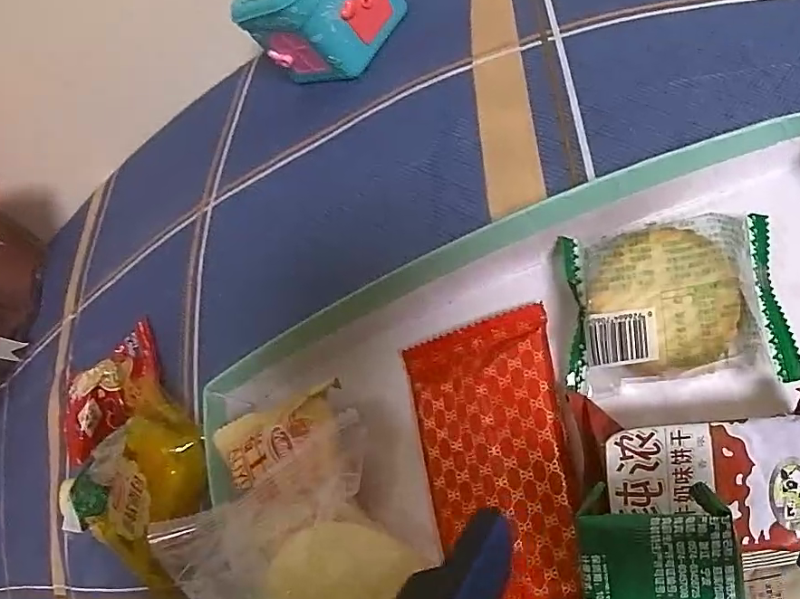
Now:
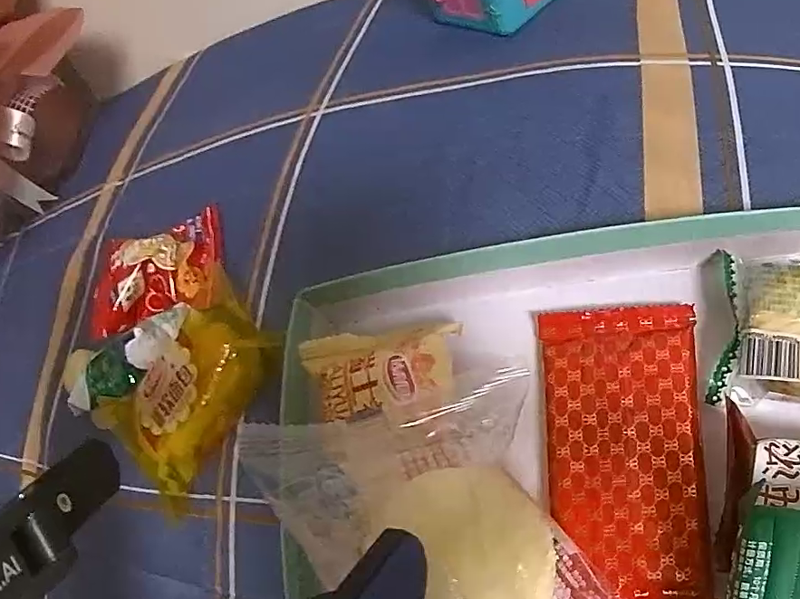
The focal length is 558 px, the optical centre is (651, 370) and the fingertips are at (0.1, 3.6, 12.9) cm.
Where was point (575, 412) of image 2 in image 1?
[444, 440]
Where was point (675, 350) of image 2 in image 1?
[527, 356]
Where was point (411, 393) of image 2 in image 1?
[293, 459]
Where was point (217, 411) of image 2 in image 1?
[173, 507]
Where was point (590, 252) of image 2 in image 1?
[439, 275]
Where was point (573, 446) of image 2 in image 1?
[447, 475]
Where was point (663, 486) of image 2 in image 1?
[535, 498]
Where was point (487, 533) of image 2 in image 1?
[341, 585]
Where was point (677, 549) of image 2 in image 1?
[558, 561]
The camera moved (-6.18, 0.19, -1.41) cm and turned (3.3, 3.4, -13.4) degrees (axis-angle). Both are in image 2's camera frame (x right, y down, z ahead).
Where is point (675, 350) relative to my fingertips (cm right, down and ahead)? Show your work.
Same point in image 1: (527, 356)
Lens distortion: small
Corrected for the turn = (527, 356) rotated by (-3.3, -3.4, 13.4) degrees = (495, 355)
Disparity in x = 495 - 675 = -180 px
Pixels from centre = 495 - 651 = -156 px
Depth = (focal length · move right - pixels from centre · move ahead) / disparity = (558 · (-6.18) - (-156) · (-1.41)) / (-180) = (-3448.44 - 219.96) / (-180) = -3668.4 / (-180) = 20.4 cm
Right of the camera = (x - centre x) · depth / focal length = (675 - 651) · 20.4 / 558 = 0.9 cm
Down from the camera = (y - centre y) · depth / focal length = (350 - 370) · 20.4 / 558 = -0.7 cm
Offset = (right, down, depth) - fingertips = (0.9, -0.7, 20.4) - (0.1, 3.6, 12.9) = (0.8, -4.3, 7.5) cm
Is that point where the fingertips would close? no
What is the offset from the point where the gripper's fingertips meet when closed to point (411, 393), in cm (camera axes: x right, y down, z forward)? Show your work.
Same point in image 1: (293, 459)
Lens distortion: too large to triangulate
Depth by eye ≈ 17.0 cm
Right of the camera ≈ -7.8 cm
Down from the camera ≈ 0.7 cm
Offset = (right, down, depth) - fingertips = (-7.8, 0.7, 17.0) - (0.1, 3.6, 12.9) = (-7.9, -2.9, 4.1) cm
Is that point where the fingertips would close? no
